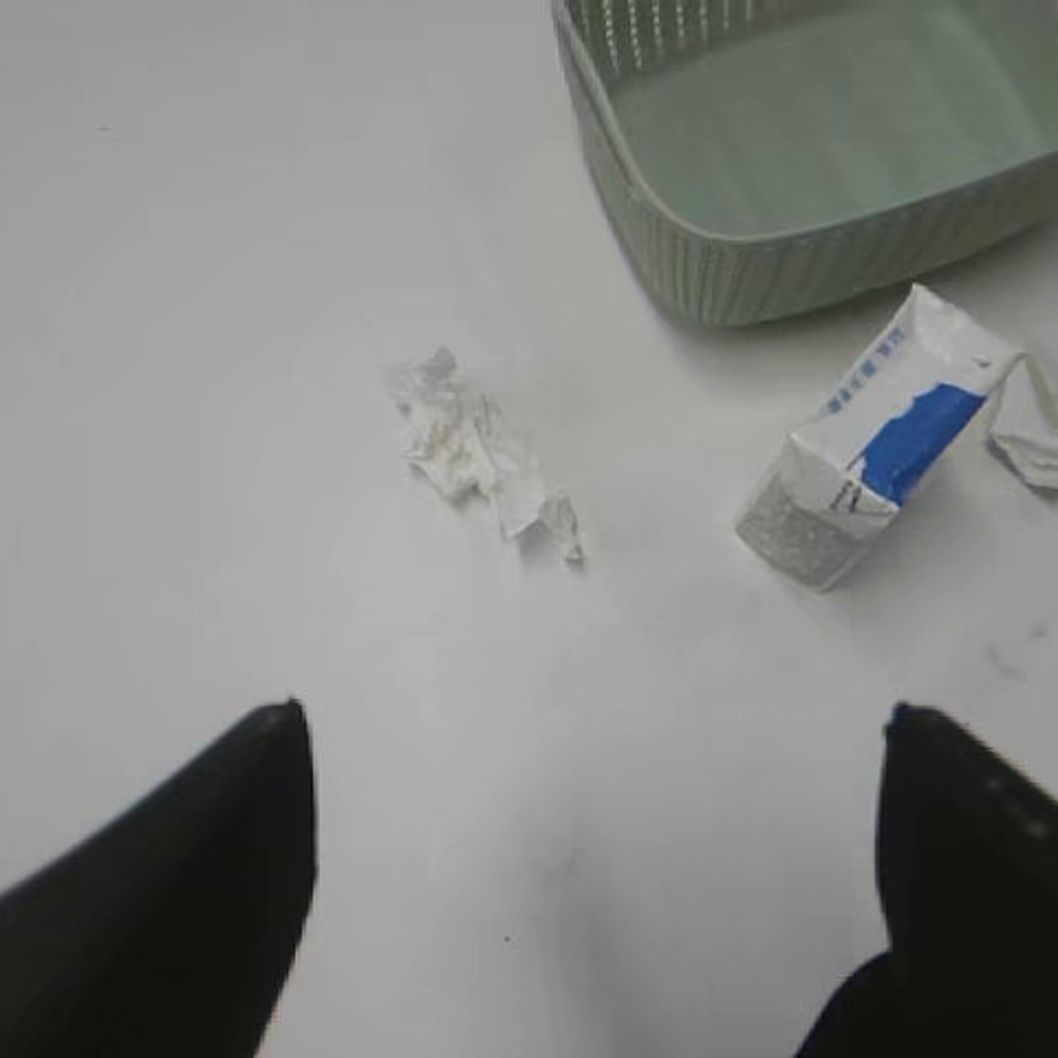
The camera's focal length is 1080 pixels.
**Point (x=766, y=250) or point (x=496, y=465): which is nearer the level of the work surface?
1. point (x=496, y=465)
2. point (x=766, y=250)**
1

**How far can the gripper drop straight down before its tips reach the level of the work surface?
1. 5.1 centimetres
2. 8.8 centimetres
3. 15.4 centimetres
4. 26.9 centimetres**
4

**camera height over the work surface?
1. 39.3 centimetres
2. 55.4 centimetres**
1

